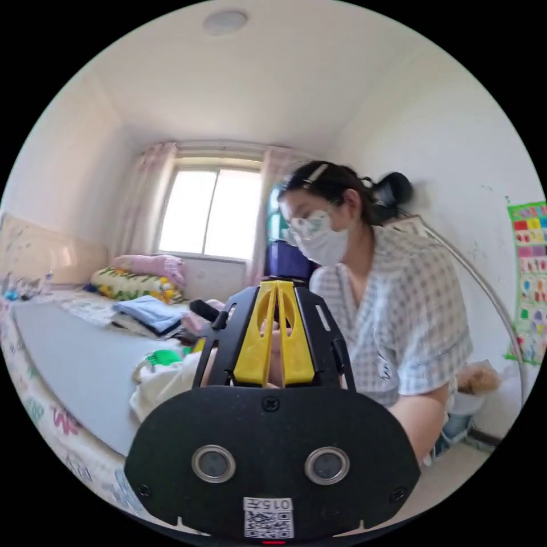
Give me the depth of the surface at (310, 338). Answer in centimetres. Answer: 7.7 cm
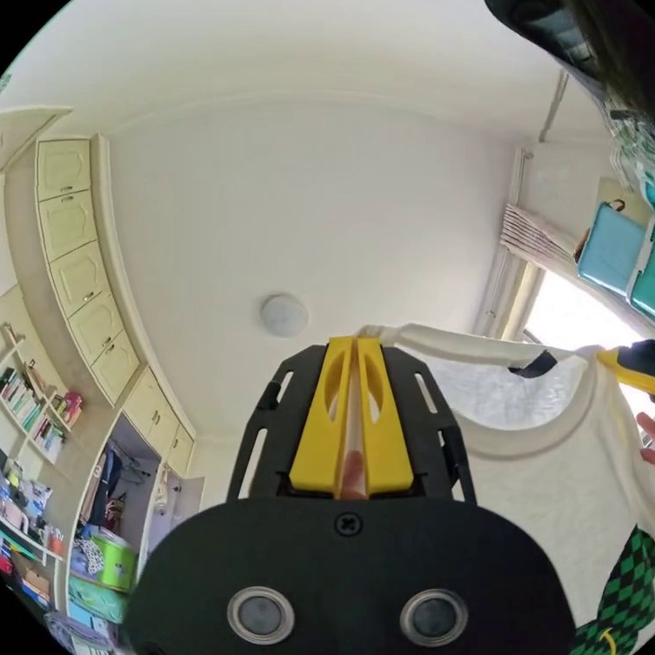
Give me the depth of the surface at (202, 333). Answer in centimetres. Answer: 174.1 cm
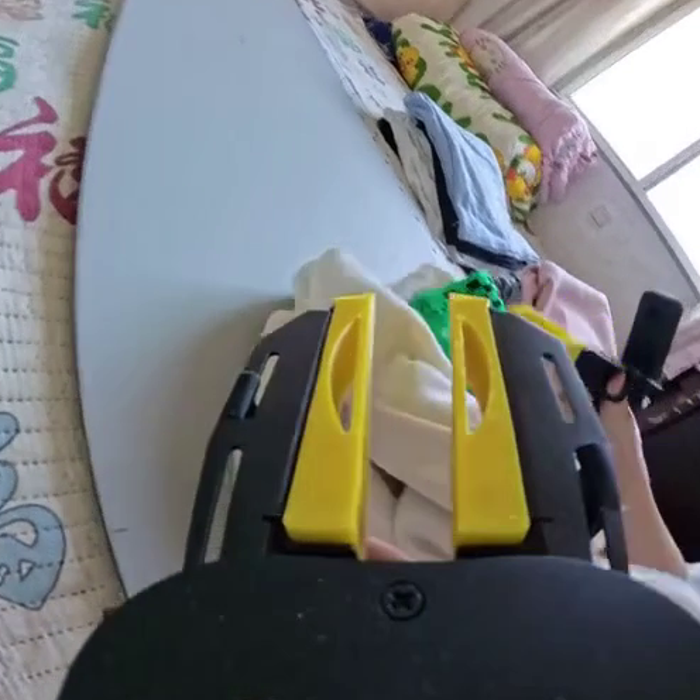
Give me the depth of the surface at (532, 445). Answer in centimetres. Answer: 7.3 cm
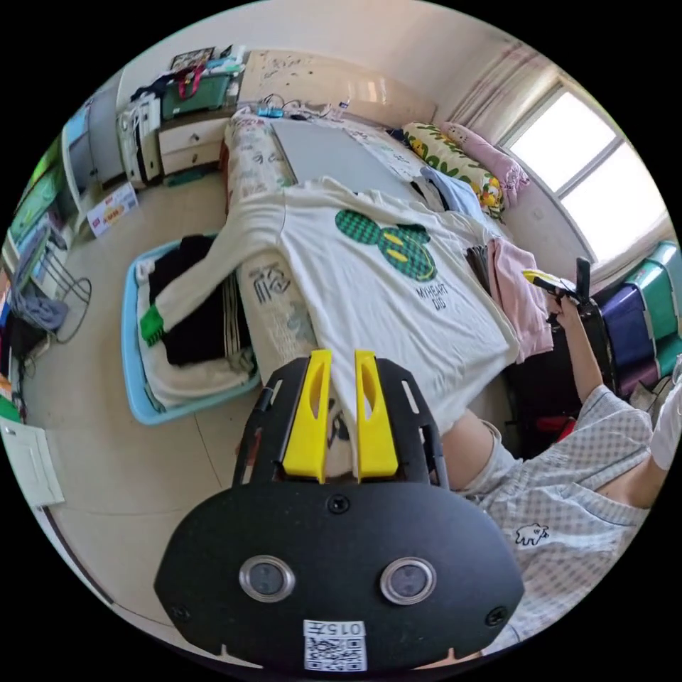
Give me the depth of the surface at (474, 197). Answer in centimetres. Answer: 61.2 cm
